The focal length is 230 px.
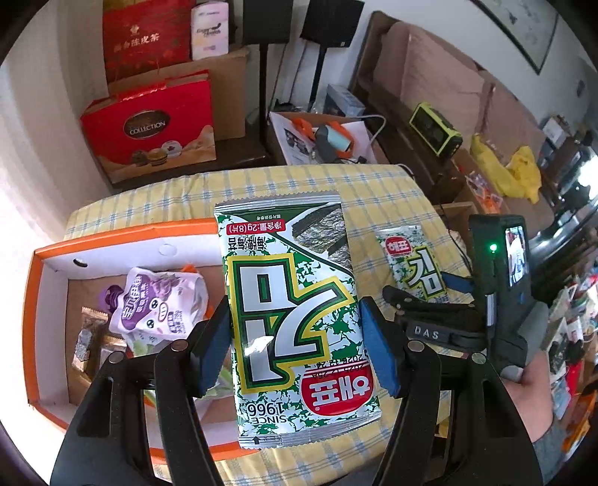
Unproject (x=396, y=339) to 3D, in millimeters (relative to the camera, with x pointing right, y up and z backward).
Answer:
(39, -39, -79)

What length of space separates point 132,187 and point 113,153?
0.110 meters

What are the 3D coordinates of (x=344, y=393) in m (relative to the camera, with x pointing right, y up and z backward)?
(0.023, -0.075, -0.094)

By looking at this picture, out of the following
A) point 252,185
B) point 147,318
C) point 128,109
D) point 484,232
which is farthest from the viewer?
point 128,109

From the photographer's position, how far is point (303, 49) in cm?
68.9

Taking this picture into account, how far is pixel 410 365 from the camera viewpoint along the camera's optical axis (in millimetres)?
66

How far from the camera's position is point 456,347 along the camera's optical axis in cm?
12.9

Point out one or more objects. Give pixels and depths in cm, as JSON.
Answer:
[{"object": "purple pouch", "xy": [157, 310], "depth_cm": 16.2}, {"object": "orange box", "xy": [112, 239], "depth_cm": 15.9}]

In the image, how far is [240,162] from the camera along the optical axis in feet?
1.907

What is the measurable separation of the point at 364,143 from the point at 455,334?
70.6cm

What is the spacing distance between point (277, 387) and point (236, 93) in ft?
2.073

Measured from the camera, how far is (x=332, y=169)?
345 millimetres

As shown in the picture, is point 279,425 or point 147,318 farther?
point 147,318

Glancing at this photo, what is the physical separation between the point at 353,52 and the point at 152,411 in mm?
1230

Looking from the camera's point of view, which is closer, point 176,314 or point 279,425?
point 279,425

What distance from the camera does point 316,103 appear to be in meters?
0.751

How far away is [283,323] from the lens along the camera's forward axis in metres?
0.105

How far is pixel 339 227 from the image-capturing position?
12.9cm
